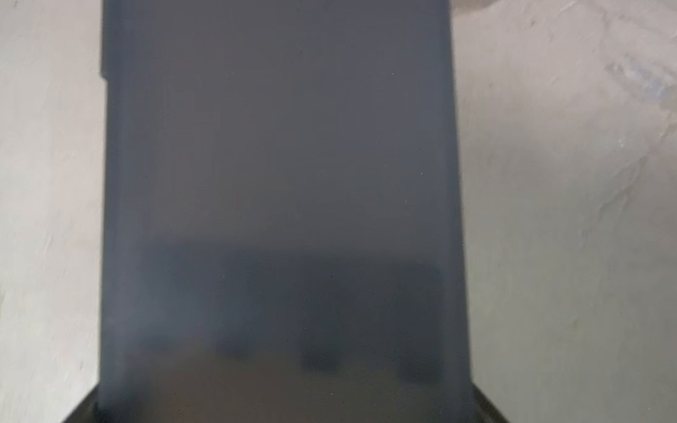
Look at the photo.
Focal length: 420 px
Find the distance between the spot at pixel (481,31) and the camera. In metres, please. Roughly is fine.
0.18m
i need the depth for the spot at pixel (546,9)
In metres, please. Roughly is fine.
0.18m
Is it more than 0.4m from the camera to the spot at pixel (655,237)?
no
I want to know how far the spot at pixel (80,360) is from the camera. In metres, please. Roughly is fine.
0.16m
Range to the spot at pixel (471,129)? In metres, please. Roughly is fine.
0.17m
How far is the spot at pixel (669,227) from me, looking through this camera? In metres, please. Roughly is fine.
0.17m
